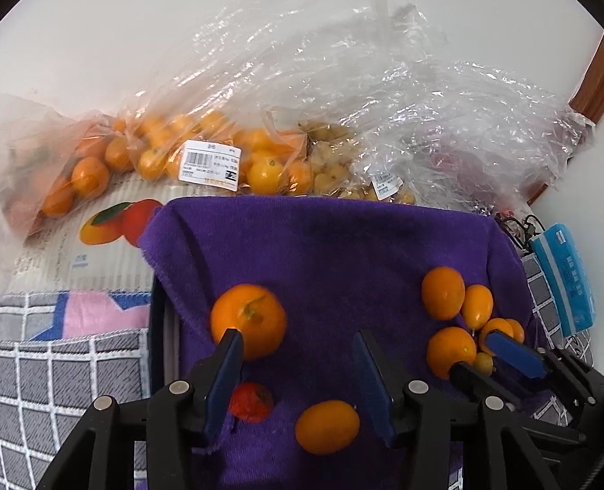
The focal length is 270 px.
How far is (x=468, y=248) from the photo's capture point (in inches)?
9.49

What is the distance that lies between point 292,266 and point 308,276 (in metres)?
0.014

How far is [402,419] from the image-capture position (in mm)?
63

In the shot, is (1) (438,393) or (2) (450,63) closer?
(1) (438,393)

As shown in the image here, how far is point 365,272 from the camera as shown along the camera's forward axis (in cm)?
20.7

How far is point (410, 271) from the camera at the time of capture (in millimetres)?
217

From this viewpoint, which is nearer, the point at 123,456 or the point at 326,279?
the point at 123,456

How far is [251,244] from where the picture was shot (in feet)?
0.617

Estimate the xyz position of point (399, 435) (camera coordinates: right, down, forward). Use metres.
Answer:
(0.028, 0.053, 0.058)

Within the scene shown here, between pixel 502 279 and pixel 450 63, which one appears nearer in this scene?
pixel 450 63

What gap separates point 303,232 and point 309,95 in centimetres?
12.3

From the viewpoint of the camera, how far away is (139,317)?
150 mm

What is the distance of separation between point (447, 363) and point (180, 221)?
0.206 m

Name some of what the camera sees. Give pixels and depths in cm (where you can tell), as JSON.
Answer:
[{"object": "blue tissue pack", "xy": [563, 279]}, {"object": "grey checked cloth", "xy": [19, 379]}, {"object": "little red fruit", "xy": [253, 402], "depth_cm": 12.1}, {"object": "stem", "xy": [248, 309], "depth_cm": 13.4}, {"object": "purple towel", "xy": [325, 248], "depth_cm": 20.7}, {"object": "small oval orange fruit", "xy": [327, 427], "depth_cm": 11.6}]

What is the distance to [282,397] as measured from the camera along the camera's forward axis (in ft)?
0.468

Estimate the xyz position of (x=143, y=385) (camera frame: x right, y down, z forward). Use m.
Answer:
(-0.096, 0.083, 0.125)

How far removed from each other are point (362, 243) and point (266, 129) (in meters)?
0.130

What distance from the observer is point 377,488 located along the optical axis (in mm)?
115
